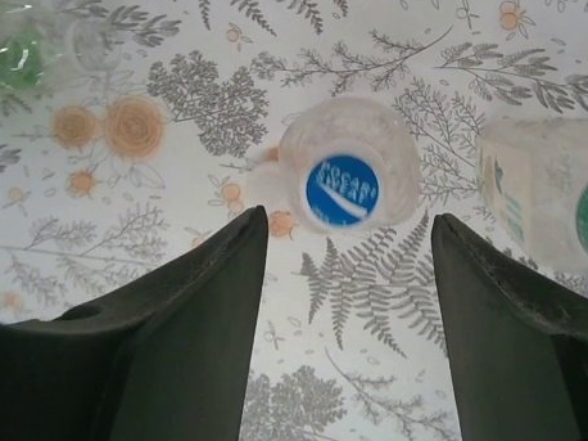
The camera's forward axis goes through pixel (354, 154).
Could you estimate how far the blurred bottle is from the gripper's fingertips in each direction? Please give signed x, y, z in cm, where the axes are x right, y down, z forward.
(8.0, 0.0, 2.2)
